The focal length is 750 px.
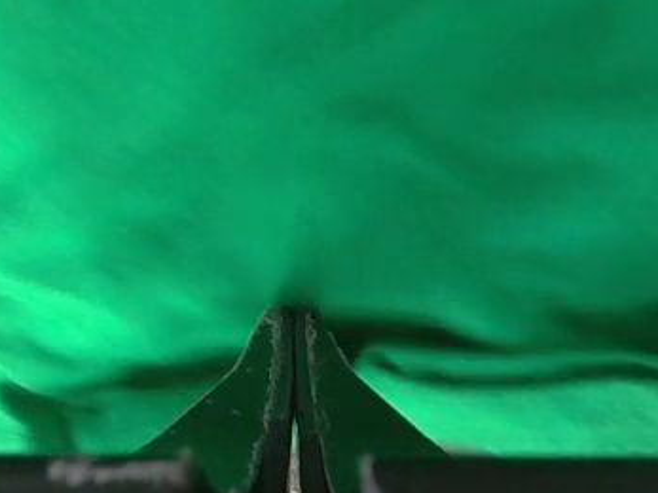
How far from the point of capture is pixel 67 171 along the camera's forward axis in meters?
0.129

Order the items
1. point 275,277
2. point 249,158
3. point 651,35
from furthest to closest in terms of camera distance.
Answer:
point 275,277 > point 249,158 > point 651,35

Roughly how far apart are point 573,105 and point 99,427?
0.443 feet

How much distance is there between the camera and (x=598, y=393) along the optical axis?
0.497 feet

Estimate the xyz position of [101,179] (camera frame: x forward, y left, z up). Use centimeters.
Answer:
(13.0, 4.0, 1.2)

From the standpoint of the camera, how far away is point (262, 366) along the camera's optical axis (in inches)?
4.43

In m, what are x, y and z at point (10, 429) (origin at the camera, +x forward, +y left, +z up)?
(0.194, 0.085, -0.049)

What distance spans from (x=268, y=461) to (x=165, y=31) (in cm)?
6.3

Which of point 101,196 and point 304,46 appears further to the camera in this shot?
point 101,196

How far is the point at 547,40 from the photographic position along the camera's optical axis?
0.342 feet

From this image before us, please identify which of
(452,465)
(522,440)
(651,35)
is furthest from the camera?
(522,440)

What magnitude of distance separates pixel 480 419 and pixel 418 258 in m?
0.047

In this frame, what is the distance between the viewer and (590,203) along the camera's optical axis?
12.4cm

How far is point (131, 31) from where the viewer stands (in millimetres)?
107

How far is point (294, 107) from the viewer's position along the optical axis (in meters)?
0.115

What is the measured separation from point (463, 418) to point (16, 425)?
115 mm

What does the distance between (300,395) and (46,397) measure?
0.341 ft

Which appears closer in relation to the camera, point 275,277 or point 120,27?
point 120,27

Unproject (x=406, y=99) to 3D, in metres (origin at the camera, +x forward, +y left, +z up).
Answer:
(0.113, -0.012, 0.022)

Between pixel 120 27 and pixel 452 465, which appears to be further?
pixel 120 27

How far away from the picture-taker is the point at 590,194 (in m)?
0.123

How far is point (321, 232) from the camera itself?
0.443ft
